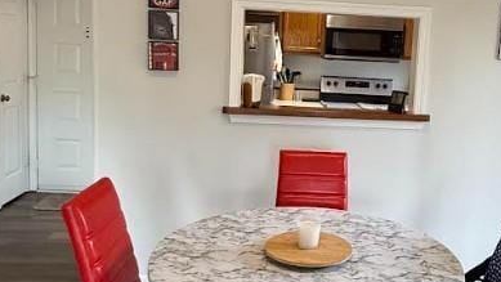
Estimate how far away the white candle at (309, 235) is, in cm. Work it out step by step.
Edges: (309, 221), (309, 250)
True size ≈ 10.0 cm
Apparent size = 250 - 221 = 29 px
Focal length ≈ 530 px
Distance from the camera = focal length · true size / apparent size = 530 · 10.0 / 29 = 182.8 cm
